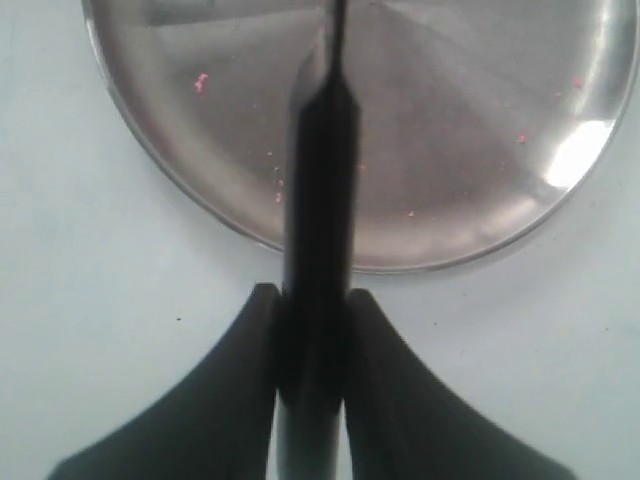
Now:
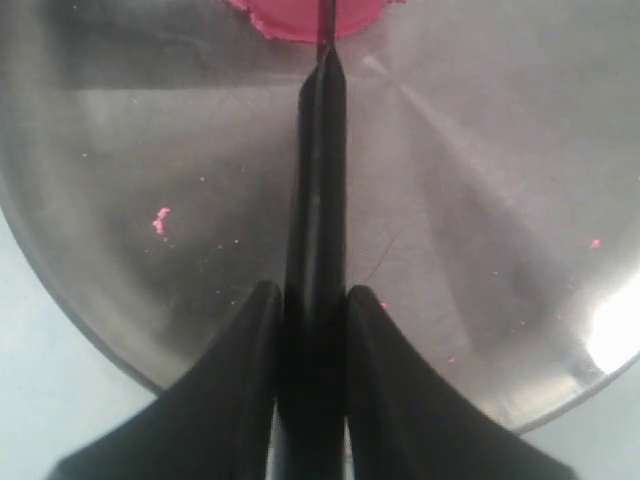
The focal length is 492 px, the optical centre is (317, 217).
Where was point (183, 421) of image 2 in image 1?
on the gripper
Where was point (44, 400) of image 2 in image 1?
[97, 223]
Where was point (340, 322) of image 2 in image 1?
on the gripper
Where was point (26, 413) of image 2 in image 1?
[82, 231]
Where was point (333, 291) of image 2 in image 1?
on the gripper
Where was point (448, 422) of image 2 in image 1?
on the gripper
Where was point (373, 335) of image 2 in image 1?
on the gripper
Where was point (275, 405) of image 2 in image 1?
on the gripper
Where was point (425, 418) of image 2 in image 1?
on the gripper
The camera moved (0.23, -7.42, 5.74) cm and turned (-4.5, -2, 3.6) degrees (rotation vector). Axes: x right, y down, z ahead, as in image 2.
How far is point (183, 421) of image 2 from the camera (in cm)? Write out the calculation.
In image 1: it moves with the camera, so can't triangulate
Estimated depth ≈ 6.9 cm
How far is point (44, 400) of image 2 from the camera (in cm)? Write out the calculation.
In image 1: (97, 223)
Lens distortion: small
Without the rotation = (97, 223) rotated by (4.5, 2, -3.6) degrees = (117, 198)
Disparity in y = 198 - 400 = -202 px
Pixels from centre = 198 - 217 = -19 px
Depth = (focal length * move down - pixels from centre * move ahead) / disparity = (492 * (-7.42) - (-19) * 5.74) / (-202) = (-3650.64 - (-109.06)) / (-202) = -3541.58 / (-202) = 17.5 cm
